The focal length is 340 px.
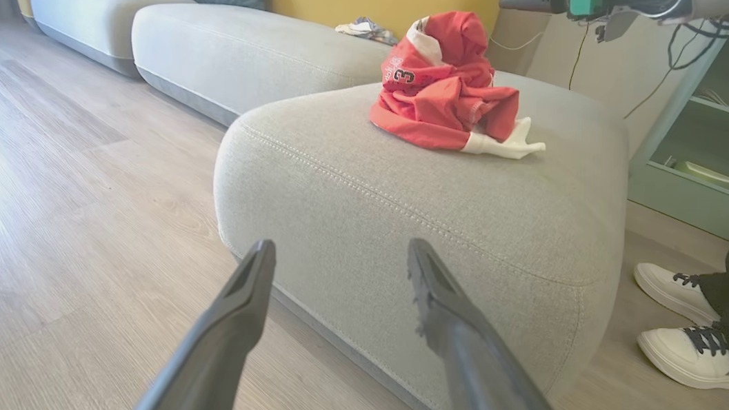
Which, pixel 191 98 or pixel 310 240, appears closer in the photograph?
pixel 310 240

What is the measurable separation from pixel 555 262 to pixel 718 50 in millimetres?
1446

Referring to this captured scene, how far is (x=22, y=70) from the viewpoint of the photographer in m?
1.41

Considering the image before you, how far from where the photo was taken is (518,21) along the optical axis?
1342 mm

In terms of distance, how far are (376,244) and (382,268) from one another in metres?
0.03

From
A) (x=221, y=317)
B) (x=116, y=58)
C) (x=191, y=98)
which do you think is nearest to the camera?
(x=221, y=317)

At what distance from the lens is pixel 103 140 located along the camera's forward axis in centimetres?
102.6

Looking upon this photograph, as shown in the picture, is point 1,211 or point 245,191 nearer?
point 245,191

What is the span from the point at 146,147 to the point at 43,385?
30.62 inches

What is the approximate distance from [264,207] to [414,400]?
33.1 cm

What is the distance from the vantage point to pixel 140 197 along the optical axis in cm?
82.9

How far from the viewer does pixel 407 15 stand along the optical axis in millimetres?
1264

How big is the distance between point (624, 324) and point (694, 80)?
102.3 centimetres

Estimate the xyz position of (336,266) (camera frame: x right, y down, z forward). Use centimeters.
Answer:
(-3.6, 7.7, 42.3)

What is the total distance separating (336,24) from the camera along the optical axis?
142.3 cm

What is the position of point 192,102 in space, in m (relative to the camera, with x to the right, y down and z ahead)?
(-0.646, -0.386, 1.244)

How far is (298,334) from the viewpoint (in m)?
0.59

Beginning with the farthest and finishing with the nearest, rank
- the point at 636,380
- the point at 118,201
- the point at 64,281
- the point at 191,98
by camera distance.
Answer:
the point at 191,98, the point at 118,201, the point at 636,380, the point at 64,281

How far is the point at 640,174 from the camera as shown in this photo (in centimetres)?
139.5

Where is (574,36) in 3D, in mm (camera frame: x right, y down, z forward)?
(903, -725, 1473)

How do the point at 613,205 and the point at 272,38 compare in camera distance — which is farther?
the point at 272,38

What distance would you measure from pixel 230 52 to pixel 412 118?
33.04 inches

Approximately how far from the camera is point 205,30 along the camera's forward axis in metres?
1.09
